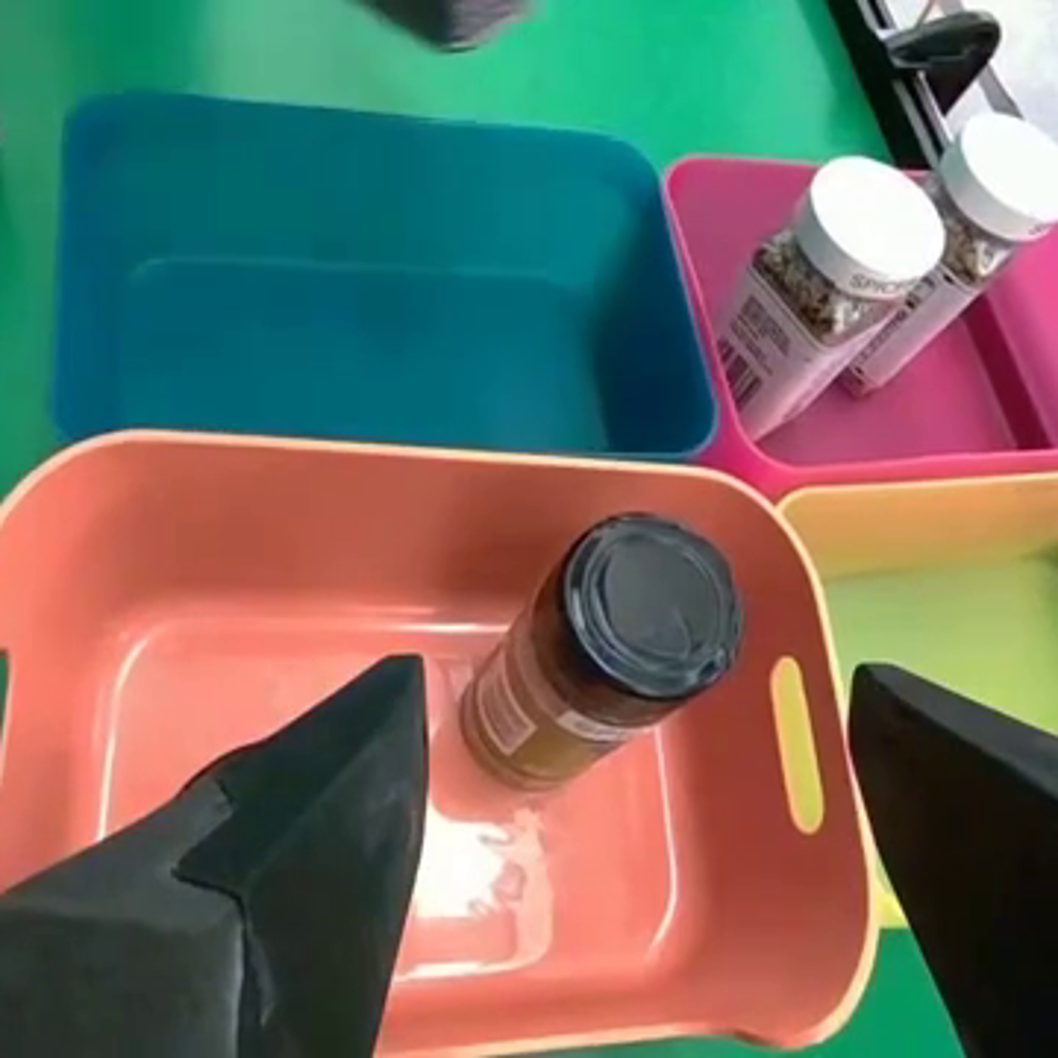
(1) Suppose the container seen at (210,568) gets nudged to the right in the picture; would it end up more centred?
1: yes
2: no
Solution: 1
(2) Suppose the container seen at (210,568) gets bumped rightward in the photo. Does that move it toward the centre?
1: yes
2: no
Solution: 1
